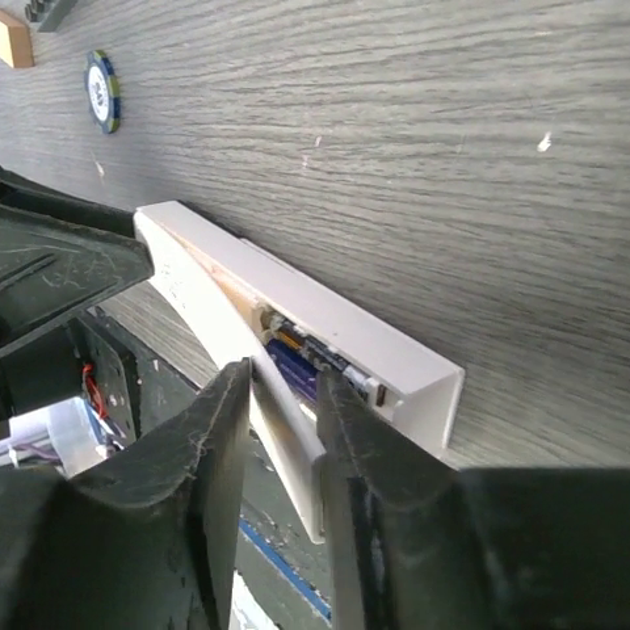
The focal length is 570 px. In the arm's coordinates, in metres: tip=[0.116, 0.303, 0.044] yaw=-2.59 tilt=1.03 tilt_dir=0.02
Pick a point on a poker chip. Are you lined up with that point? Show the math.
Poker chip: at (103, 85)
Spot straight below the gripper: (283, 380)
Error right in the picture ≈ -0.192 m
Error up in the picture ≈ 0.064 m
Picture right, in the arm's axes = (cos(yaw), sin(yaw)) = (cos(-2.59), sin(-2.59)) = (-0.852, -0.524)
Picture up, in the arm's axes = (-sin(yaw), cos(yaw)) = (0.524, -0.852)
Move = error right · picture right + error up · picture up = -0.192 · (-0.852, -0.524) + 0.064 · (0.524, -0.852) = (0.197, 0.046) m
Goal = tip + move = (0.116, 0.303) + (0.197, 0.046) = (0.313, 0.349) m
Length of the move = √(0.197² + 0.046²) = 0.202 m
Lined up (within 0.02 m)? 0.202 ≥ 0.02, so no
